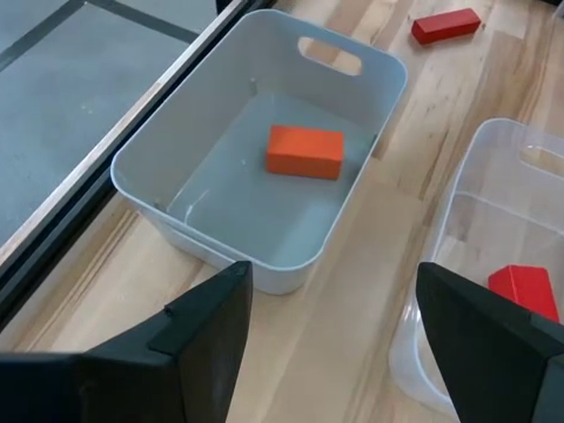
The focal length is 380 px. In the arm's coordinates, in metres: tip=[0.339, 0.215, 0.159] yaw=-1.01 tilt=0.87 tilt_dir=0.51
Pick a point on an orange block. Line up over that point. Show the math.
Orange block: pixel (304, 150)
Where the gripper would land: (309, 367)
Error right in the image: about -0.005 m
Error up in the image: about 0.158 m
Image right, in the arm's axes = (cos(yaw), sin(yaw)) = (cos(-1.01), sin(-1.01)) = (0.532, -0.847)
Image up, in the arm's axes = (-sin(yaw), cos(yaw)) = (0.847, 0.532)
Move = error right * image right + error up * image up = -0.005 * (0.532, -0.847) + 0.158 * (0.847, 0.532) = (0.131, 0.088) m
Goal = tip + move = (0.339, 0.215) + (0.131, 0.088) = (0.470, 0.303) m
Distance to move = sqrt(0.131^2 + 0.088^2) = 0.158 m
Lined up before moving (within 0.02 m)? 0.158 >= 0.02, so no
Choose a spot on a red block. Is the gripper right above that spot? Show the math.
Red block: pixel (522, 288)
Where the gripper would land: (309, 367)
Error right in the image: about 0.147 m
Error up in the image: about 0.048 m
Image right, in the arm's axes = (cos(yaw), sin(yaw)) = (cos(-1.01), sin(-1.01)) = (0.532, -0.847)
Image up, in the arm's axes = (-sin(yaw), cos(yaw)) = (0.847, 0.532)
Move = error right * image right + error up * image up = 0.147 * (0.532, -0.847) + 0.048 * (0.847, 0.532) = (0.119, -0.099) m
Goal = tip + move = (0.339, 0.215) + (0.119, -0.099) = (0.458, 0.116) m
Distance to move = sqrt(0.119^2 + (-0.099)^2) = 0.155 m
Lined up (within 0.02 m)? 0.155 >= 0.02, so no
